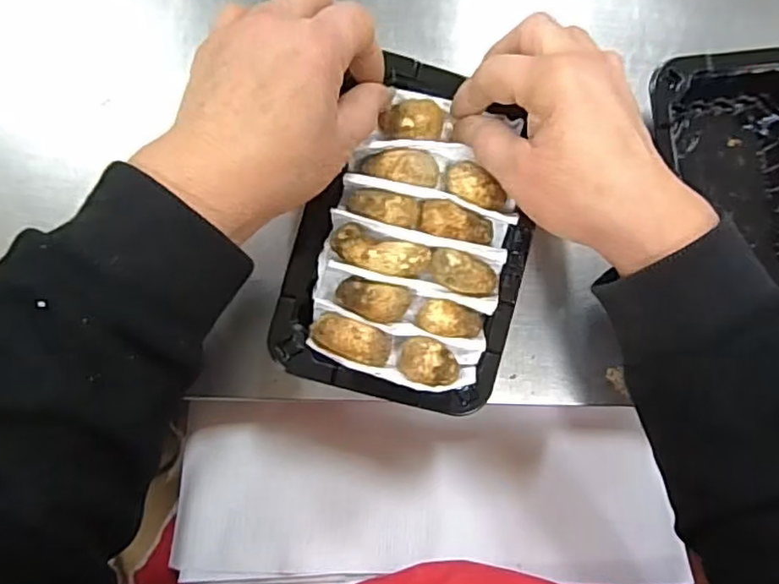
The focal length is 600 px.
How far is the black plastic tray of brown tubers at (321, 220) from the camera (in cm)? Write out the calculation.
Opposite edges: (461, 75), (371, 396)
Real span ≈ 18.5 cm
Span in pixels = sqrt((461 - 371)^2 + (396 - 75)^2) = 333 px
Distance = focal length * real span / span in pixels = 600 * 18.5 / 333 = 33.3 cm
